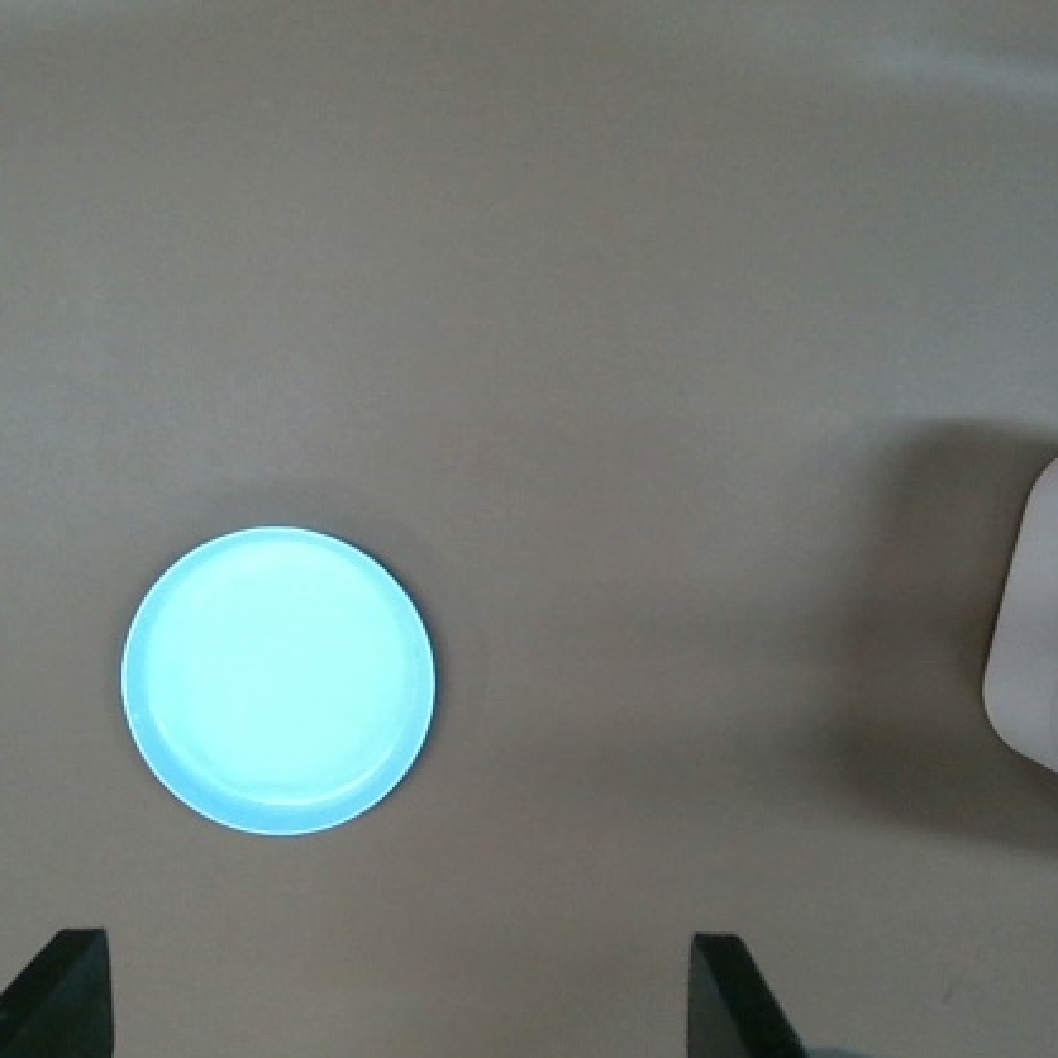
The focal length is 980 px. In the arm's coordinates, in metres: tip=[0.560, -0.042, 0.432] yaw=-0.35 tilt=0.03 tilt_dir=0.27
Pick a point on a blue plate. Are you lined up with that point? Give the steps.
Blue plate: pixel (279, 682)
Where the gripper would land: (428, 672)
Error right in the image ≈ -0.091 m
Error up in the image ≈ -0.005 m
Image right, in the arm's axes = (cos(yaw), sin(yaw)) = (cos(-0.35), sin(-0.35)) = (0.939, -0.343)
Image up, in the arm's axes = (-sin(yaw), cos(yaw)) = (0.343, 0.939)
Move = error right × image right + error up × image up = -0.091 × (0.939, -0.343) + (-0.005) × (0.343, 0.939) = (-0.087, 0.027) m
Target = tip + move = (0.560, -0.042) + (-0.087, 0.027) = (0.473, -0.015) m
Distance to move = √((-0.087)² + 0.027²) = 0.091 m
Lined up (within 0.02 m)? 0.091 ≥ 0.02, so no
